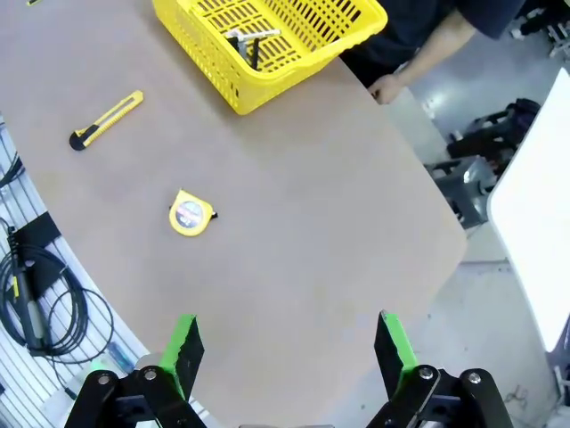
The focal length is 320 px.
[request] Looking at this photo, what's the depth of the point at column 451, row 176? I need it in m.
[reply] The camera is 1.326 metres from the point at column 451, row 176.
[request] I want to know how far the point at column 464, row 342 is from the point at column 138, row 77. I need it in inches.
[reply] roughly 81.1 inches
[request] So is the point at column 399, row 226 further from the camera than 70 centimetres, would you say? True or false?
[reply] False
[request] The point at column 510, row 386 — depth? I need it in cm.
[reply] The point at column 510, row 386 sits about 180.2 centimetres away.
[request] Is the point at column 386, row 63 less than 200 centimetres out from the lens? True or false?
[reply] True
